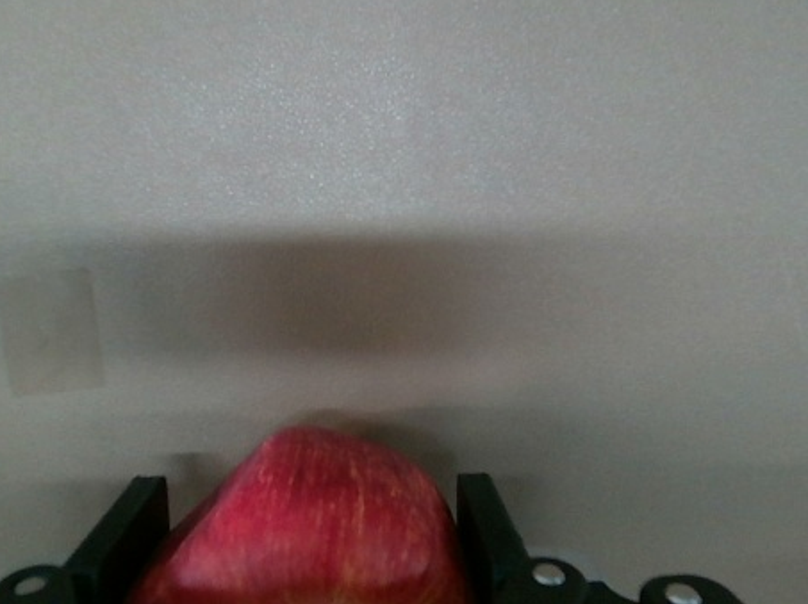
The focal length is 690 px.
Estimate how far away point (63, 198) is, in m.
0.165
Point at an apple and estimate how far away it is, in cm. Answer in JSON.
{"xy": [321, 556], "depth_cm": 12.0}
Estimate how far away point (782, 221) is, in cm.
16.7
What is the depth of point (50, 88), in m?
0.164
